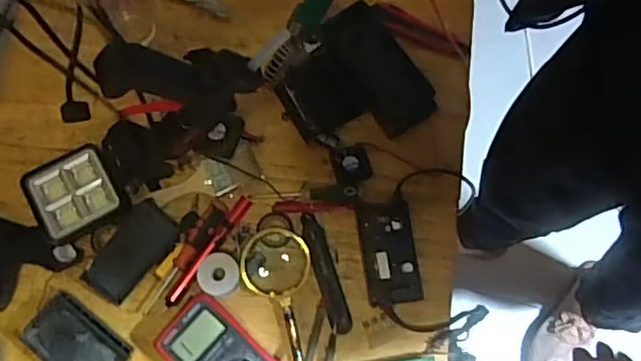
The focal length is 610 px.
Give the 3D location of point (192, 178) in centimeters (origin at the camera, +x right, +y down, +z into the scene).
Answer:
(-17.3, -0.2, 81.9)

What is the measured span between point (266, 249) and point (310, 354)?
0.147 meters

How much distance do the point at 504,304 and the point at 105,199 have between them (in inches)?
35.97

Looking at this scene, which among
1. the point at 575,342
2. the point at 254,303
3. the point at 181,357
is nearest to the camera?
the point at 181,357

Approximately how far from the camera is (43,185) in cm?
78.7

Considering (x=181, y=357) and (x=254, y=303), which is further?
(x=254, y=303)

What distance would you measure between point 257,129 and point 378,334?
31.9 centimetres

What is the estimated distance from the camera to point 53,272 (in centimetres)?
78.6

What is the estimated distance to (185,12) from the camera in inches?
34.36

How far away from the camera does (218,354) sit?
737 millimetres

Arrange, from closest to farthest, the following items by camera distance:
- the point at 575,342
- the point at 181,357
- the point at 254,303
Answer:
1. the point at 181,357
2. the point at 254,303
3. the point at 575,342

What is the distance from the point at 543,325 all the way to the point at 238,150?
821mm

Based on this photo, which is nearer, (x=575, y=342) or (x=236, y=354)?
(x=236, y=354)

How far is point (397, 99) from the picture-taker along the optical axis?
2.751 ft

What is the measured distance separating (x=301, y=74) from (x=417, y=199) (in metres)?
0.229

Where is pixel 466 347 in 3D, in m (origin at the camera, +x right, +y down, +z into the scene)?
(0.320, 0.366, 1.330)

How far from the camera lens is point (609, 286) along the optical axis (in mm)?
796

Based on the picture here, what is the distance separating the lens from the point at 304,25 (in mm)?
737

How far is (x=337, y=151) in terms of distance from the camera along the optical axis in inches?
32.78

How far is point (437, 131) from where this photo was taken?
84.5 cm

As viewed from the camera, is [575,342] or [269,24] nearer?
[269,24]

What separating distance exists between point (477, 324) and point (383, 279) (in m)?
0.642

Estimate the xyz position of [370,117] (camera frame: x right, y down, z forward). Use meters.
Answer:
(0.069, -0.087, 0.840)
